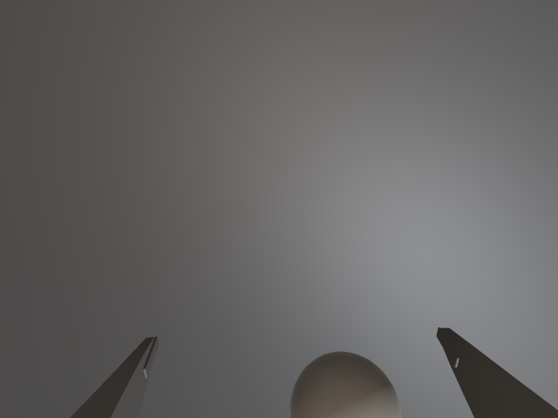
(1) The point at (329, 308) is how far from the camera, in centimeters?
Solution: about 13.7 cm
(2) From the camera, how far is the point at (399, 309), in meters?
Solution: about 0.138 m
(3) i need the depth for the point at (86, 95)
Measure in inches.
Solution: about 4.0 in
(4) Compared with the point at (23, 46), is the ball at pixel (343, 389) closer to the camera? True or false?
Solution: false
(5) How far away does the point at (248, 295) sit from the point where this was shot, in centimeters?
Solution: about 13.4 cm
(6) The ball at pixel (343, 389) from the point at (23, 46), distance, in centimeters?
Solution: about 13.9 cm
